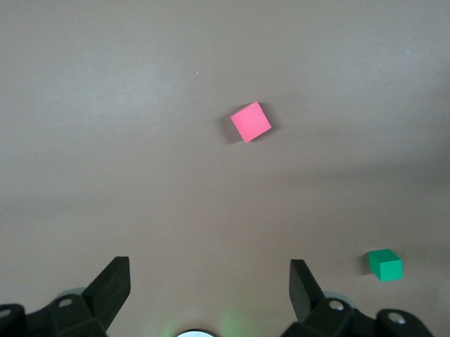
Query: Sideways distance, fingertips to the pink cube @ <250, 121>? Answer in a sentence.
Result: Centering the tool tip on the pink cube @ <250, 121> calls for a sideways translation of 0.055m to the right.
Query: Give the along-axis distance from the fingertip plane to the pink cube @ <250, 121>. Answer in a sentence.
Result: Ignoring sideways offset, the pink cube @ <250, 121> is ahead of the fingertips along the tool axis by 0.379m.
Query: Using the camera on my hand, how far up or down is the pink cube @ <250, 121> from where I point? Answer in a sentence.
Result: Viewed through the wrist-mounted camera, the pink cube @ <250, 121> is displaced vertically from the gripper's boresight by 0.128m up.
